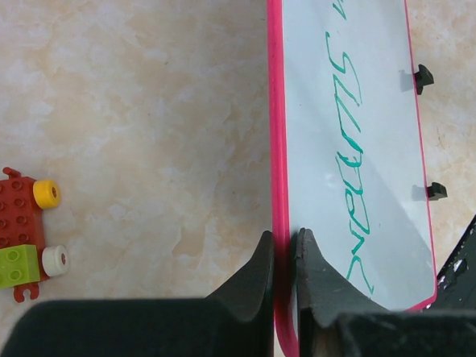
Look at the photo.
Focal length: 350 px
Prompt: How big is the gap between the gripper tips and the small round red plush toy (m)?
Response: not in this picture

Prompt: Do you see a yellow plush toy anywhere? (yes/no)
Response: no

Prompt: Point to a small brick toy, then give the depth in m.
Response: (16,234), 0.303 m

